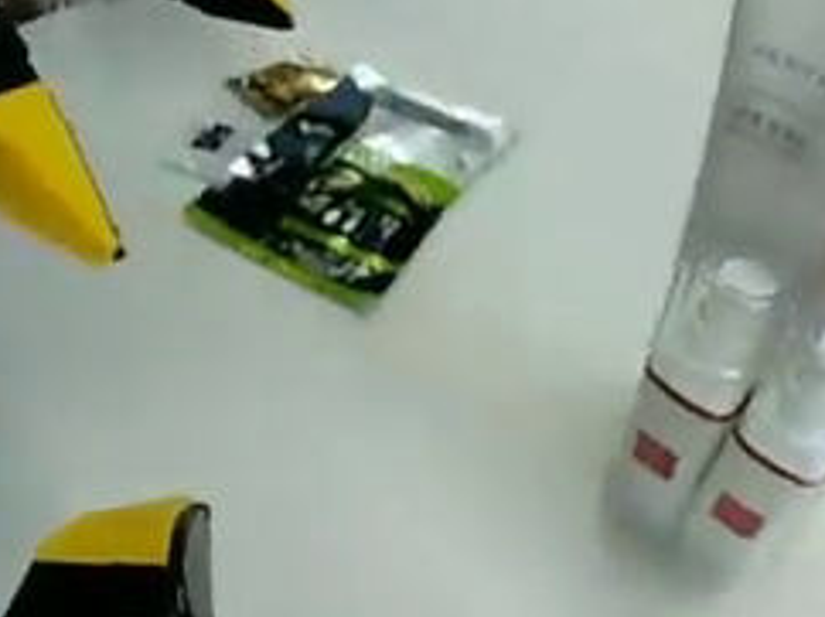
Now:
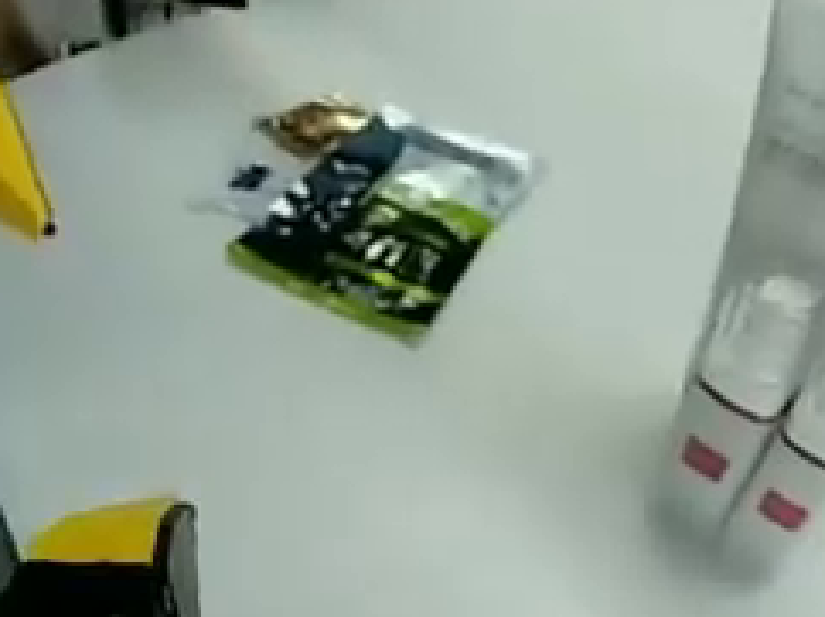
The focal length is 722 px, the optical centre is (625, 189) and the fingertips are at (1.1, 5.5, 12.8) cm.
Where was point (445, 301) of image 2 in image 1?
[401, 270]
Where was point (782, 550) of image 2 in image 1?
[738, 557]
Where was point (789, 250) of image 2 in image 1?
[754, 230]
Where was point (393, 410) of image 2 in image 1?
[344, 387]
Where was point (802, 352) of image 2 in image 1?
[761, 346]
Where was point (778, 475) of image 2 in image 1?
[732, 478]
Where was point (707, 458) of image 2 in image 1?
[658, 454]
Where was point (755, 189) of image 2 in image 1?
[720, 160]
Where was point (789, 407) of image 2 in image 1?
[744, 405]
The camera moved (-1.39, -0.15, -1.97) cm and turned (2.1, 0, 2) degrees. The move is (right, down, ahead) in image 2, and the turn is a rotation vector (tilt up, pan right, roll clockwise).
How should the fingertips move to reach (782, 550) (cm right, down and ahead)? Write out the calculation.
In image 1: (738, 557)
Lens distortion: too large to triangulate
Depth by eye ≈ 21.8 cm
Right of the camera ≈ 5.3 cm
Down from the camera ≈ 12.2 cm
Offset = (right, down, depth) - fingertips = (5.3, 12.2, 21.8) - (1.1, 5.5, 12.8) = (4.2, 6.7, 9.0) cm
Between the fingers? no
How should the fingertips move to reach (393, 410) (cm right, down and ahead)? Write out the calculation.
In image 1: (344, 387)
Lens distortion: too large to triangulate
Depth by eye ≈ 27.4 cm
Right of the camera ≈ -9.5 cm
Down from the camera ≈ 9.0 cm
Offset = (right, down, depth) - fingertips = (-9.5, 9.0, 27.4) - (1.1, 5.5, 12.8) = (-10.6, 3.5, 14.6) cm
Between the fingers? no
